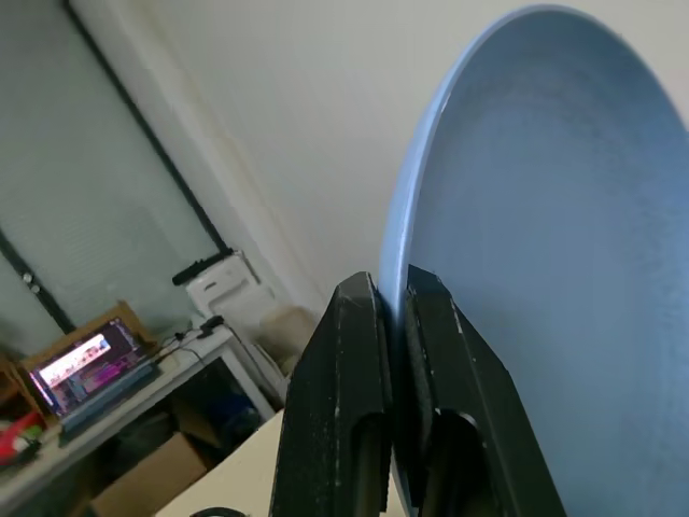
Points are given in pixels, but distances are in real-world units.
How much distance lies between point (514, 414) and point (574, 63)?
0.422ft

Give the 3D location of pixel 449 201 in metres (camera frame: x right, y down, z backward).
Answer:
(0.031, -0.015, -0.118)

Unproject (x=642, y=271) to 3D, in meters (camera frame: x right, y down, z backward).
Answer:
(0.126, 0.006, -0.174)

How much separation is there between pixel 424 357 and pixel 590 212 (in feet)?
0.431

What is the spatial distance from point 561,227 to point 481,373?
108mm

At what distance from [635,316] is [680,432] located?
4.4 cm

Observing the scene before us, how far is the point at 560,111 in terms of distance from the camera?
147 millimetres

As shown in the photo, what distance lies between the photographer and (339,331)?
0.070m

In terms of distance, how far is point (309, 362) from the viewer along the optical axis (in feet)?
0.221

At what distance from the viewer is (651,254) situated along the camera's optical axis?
0.575 feet

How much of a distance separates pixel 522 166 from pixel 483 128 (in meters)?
0.024

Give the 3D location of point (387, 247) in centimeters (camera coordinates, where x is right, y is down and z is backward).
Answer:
(0.9, -0.2, -8.3)

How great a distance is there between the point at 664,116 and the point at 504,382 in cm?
15.5

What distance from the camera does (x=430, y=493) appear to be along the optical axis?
0.065 meters

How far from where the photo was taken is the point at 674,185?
17.1 centimetres

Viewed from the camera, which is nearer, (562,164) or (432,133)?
(432,133)

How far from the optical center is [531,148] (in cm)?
14.2

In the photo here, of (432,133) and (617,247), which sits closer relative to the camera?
(432,133)

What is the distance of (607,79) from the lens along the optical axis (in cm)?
14.9

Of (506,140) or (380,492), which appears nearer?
(380,492)

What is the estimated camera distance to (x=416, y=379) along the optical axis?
6.8cm
